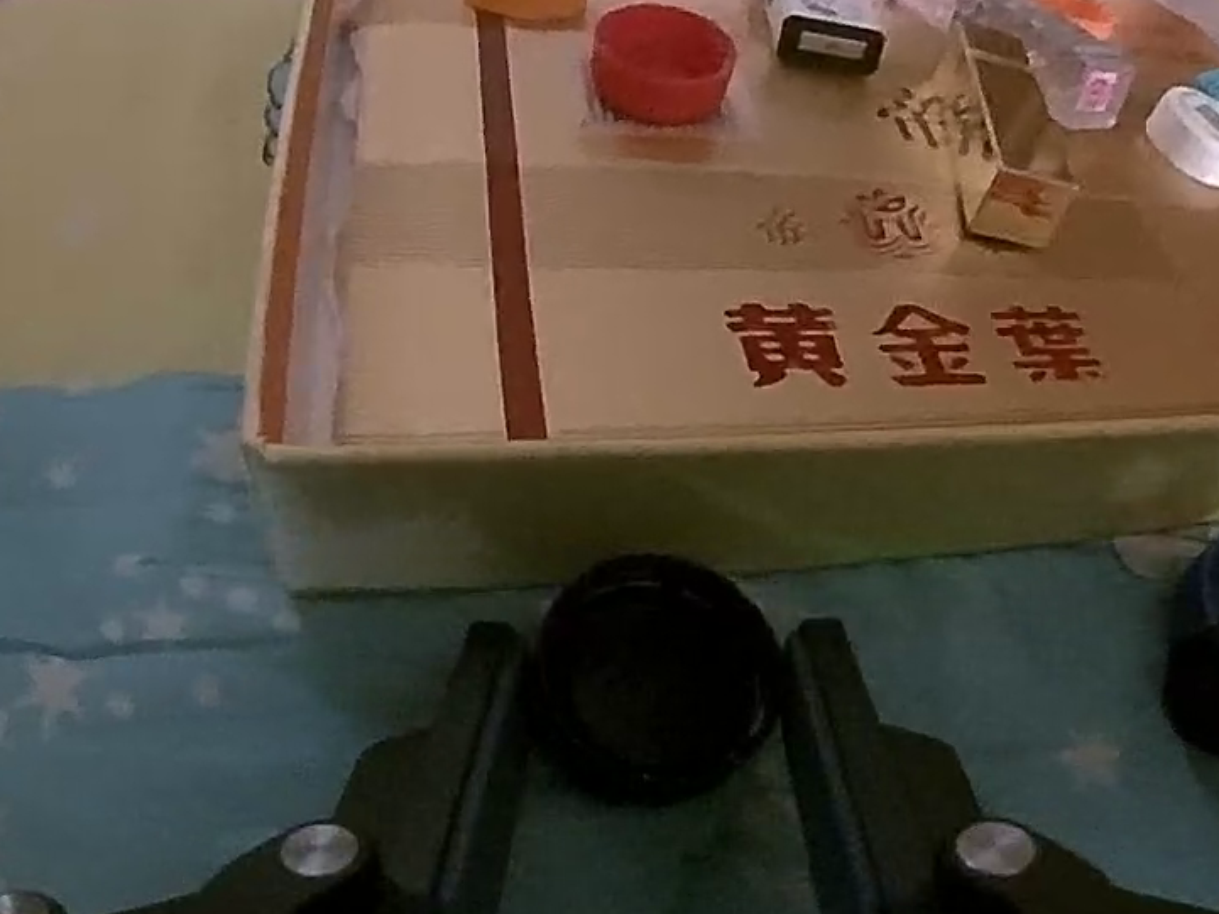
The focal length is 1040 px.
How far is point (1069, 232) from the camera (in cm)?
21.9
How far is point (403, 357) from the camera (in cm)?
16.4
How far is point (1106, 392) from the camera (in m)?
0.189
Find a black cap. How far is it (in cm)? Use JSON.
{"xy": [658, 663], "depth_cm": 12.4}
